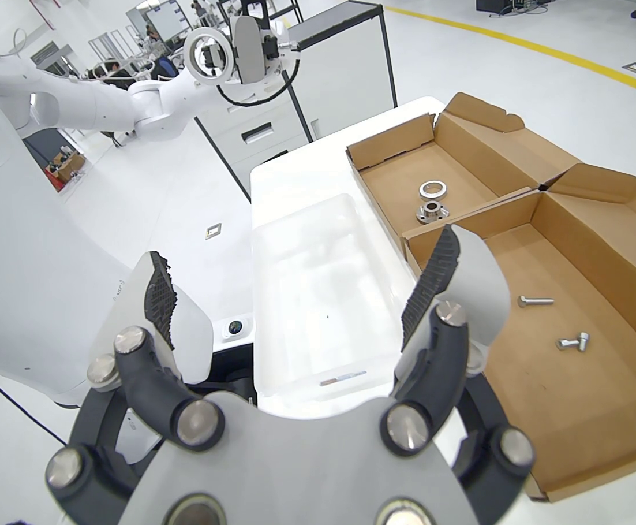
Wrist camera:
Question: Of the two, the flanged hub @ [430, 211] and pixel [212, 243], which one is farther back?
Answer: pixel [212, 243]

Question: If you measured from the camera, would pixel [458, 100] or pixel [174, 34] be closer?
Answer: pixel [458, 100]

Question: Could you estimate how far pixel [322, 193] is from the camera, in centimetres? Just the number.
Answer: 67.4

